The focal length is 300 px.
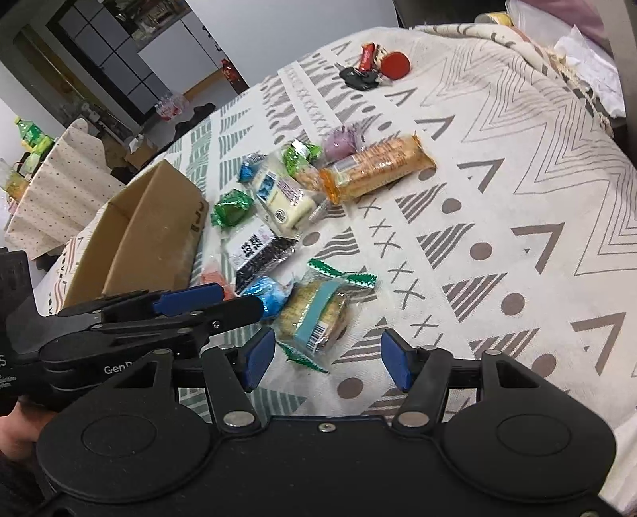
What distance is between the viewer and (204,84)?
2187 mm

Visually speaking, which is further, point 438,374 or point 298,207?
point 298,207

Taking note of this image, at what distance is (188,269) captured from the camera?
325 mm

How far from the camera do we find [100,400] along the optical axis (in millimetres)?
50

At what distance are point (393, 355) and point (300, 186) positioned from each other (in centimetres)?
20.2

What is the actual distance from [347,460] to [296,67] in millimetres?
612

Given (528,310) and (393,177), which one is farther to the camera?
(393,177)

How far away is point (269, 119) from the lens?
0.42 m

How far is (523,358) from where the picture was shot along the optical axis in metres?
0.15

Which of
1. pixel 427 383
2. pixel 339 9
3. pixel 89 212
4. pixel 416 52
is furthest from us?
pixel 339 9

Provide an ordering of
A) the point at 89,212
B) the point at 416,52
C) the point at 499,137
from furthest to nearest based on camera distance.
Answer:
1. the point at 89,212
2. the point at 416,52
3. the point at 499,137

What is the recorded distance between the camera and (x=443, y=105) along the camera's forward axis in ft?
0.93

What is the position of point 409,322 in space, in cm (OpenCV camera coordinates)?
(5.8, 4.2, 19.8)

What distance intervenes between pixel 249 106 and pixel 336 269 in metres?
0.42

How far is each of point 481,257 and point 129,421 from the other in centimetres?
21.5

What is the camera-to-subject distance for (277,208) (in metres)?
0.28

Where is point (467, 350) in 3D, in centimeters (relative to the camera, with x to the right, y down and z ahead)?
(9.0, 5.6, 16.8)

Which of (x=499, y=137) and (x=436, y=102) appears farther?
(x=436, y=102)

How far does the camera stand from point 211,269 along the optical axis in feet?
1.04

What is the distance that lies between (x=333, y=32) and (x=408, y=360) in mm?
1611

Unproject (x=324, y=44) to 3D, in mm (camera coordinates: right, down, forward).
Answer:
(-9, -1113, 1225)

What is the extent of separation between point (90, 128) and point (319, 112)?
315.3 cm

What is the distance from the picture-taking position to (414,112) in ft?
0.98
